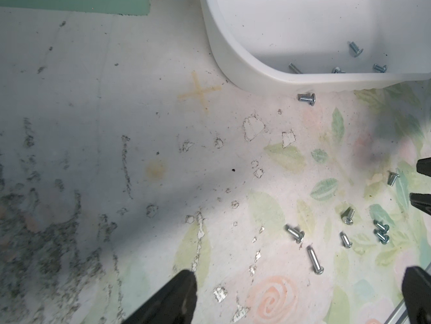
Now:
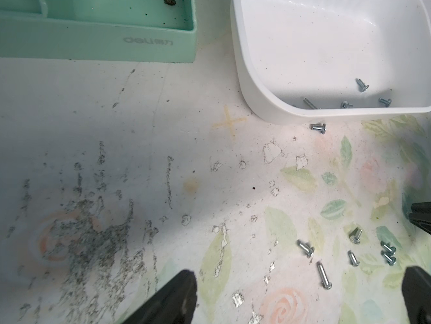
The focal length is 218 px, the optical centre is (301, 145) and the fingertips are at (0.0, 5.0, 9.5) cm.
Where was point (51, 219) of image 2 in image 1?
out of view
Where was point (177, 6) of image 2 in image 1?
out of view
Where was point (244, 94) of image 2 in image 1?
[217, 57]
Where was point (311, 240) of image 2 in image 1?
[300, 223]
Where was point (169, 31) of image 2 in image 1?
out of view
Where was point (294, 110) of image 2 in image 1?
[279, 75]
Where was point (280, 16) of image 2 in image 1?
out of view
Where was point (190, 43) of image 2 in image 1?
out of view
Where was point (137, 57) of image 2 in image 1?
[65, 5]
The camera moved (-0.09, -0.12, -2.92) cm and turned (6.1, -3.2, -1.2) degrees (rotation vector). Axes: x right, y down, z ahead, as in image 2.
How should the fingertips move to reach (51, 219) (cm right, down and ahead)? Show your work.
In image 1: out of view, so can't triangulate
Estimated depth ≈ 14.8 cm
Right of the camera ≈ -17.1 cm
Down from the camera ≈ 4.7 cm
Offset = (right, down, depth) - fingertips = (-17.1, 4.7, 14.8) - (0.0, 5.0, 9.5) = (-17.1, -0.3, 5.3) cm
Would the fingertips close on that exact spot? no
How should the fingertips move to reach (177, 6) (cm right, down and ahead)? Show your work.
In image 1: out of view, so can't triangulate
Estimated depth ≈ 20.2 cm
Right of the camera ≈ -11.5 cm
Down from the camera ≈ -12.0 cm
Offset = (right, down, depth) - fingertips = (-11.5, -12.0, 20.2) - (0.0, 5.0, 9.5) = (-11.5, -17.0, 10.7) cm
Would the fingertips close on that exact spot? no
